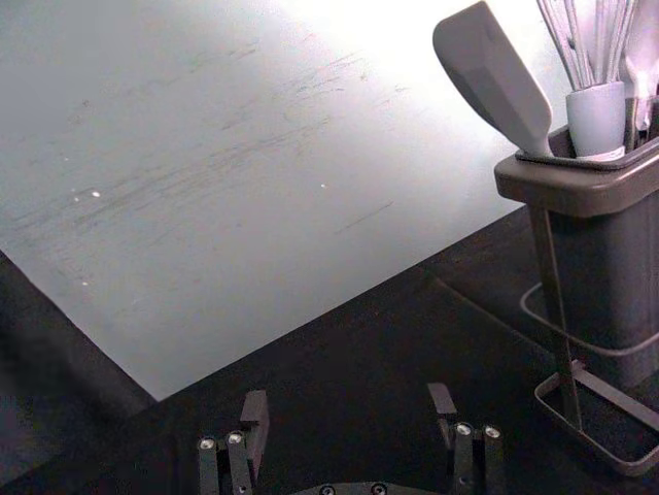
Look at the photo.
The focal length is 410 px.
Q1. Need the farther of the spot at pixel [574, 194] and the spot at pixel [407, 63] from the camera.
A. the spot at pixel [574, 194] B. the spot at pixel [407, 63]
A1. B

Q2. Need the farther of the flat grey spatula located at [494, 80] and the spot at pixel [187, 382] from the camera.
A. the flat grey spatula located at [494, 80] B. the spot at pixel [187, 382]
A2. B

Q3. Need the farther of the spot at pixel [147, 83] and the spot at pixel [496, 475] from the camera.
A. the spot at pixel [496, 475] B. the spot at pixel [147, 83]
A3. B

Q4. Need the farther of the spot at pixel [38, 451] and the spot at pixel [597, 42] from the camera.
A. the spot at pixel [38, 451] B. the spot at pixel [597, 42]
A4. A

